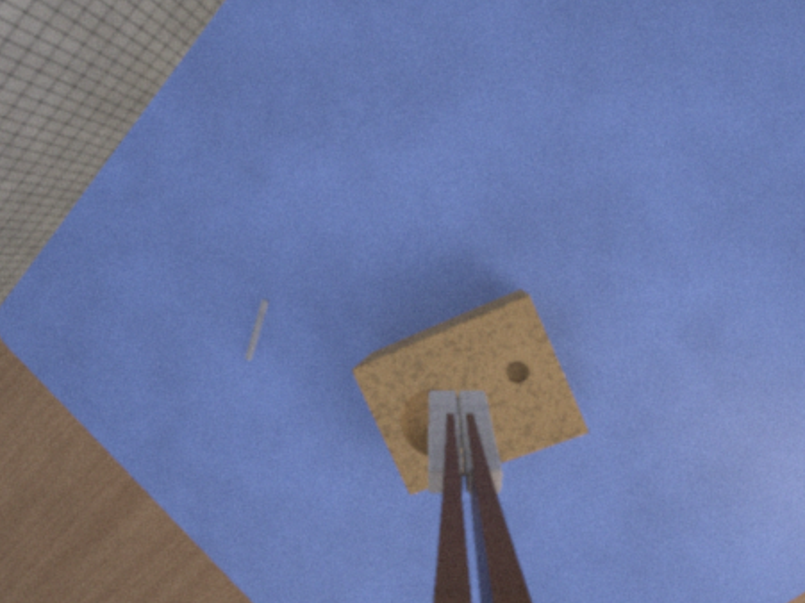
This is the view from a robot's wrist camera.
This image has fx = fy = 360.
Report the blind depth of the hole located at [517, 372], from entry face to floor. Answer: 5 mm
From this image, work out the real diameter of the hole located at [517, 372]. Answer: 10 mm
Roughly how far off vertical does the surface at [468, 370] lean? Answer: 90 degrees
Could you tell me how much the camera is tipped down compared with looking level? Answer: 76 degrees
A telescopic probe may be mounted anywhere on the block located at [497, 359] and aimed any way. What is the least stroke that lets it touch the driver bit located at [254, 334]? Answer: 64 mm
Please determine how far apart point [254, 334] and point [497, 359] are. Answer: 136 mm
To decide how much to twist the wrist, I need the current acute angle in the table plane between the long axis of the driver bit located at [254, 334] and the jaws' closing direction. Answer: 71 degrees
